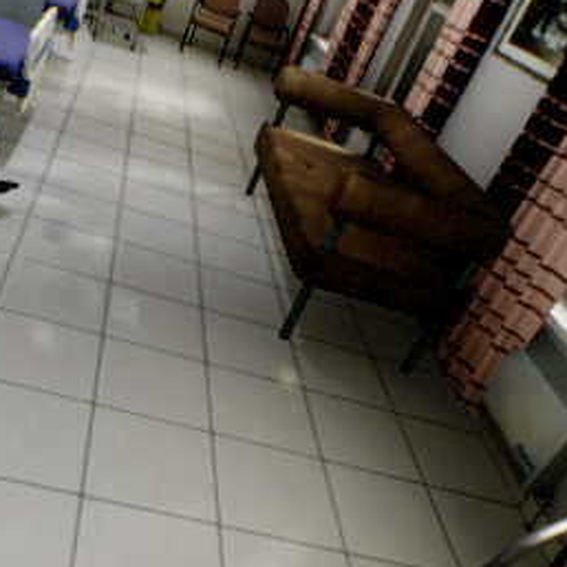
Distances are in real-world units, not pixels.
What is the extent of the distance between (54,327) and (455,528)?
192cm

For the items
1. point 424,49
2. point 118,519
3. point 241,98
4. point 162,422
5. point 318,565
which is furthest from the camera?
point 241,98

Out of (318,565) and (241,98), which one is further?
(241,98)

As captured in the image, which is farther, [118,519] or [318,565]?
[318,565]

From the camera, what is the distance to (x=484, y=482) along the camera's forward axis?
3374mm

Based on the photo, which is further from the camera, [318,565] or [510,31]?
[510,31]

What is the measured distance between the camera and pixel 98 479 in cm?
236

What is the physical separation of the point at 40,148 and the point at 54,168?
0.99 ft

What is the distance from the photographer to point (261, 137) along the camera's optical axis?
5113mm

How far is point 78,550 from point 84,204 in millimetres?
2607

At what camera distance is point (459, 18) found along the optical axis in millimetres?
4999

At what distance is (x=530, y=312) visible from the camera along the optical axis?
3.51m

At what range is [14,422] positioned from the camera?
7.95ft

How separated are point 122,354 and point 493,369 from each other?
1.82 metres

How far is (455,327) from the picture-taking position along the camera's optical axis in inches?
155

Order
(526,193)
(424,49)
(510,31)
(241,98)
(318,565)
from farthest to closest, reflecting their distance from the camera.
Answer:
1. (241,98)
2. (424,49)
3. (510,31)
4. (526,193)
5. (318,565)

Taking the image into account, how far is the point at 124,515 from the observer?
2.27m

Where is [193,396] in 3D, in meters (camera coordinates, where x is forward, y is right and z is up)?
(3.02, -0.41, -0.50)

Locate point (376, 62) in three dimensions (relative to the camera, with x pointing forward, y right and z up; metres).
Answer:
(6.88, 0.78, 1.96)

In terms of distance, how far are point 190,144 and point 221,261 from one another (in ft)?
6.76

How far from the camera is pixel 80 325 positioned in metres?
3.13

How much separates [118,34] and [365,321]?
5.88 meters

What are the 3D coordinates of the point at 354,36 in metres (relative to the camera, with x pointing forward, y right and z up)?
(7.24, 0.61, 2.32)
